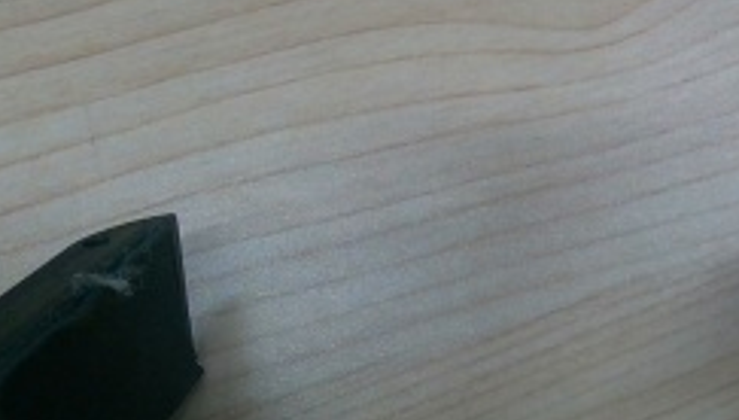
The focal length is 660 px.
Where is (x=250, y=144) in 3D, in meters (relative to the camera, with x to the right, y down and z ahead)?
(-0.019, -0.011, 0.113)

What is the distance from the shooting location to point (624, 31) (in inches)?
4.62

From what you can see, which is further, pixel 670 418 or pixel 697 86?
pixel 697 86

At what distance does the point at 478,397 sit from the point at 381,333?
0.67 inches

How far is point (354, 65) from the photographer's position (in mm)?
119

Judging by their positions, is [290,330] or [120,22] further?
[120,22]

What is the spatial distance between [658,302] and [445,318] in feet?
0.106

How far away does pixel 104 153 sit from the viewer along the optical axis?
115 millimetres

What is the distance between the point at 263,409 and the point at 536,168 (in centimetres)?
5.6

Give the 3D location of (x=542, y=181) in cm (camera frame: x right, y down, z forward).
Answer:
(2.9, -0.5, 10.6)

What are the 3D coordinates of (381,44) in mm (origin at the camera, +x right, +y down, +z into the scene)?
(3, -30, 120)

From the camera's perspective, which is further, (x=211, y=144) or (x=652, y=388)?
(x=211, y=144)

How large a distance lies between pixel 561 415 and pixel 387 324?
2.8 centimetres

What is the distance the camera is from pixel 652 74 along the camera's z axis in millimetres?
113

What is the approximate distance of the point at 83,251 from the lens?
0.081 m

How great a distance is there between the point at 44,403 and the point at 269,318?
0.039 metres

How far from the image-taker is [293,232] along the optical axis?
0.105 m

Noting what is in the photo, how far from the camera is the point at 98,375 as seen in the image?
2.79 inches

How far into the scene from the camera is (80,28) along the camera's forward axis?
0.127m

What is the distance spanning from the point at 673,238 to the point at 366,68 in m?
0.060

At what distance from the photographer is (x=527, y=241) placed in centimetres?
10.1
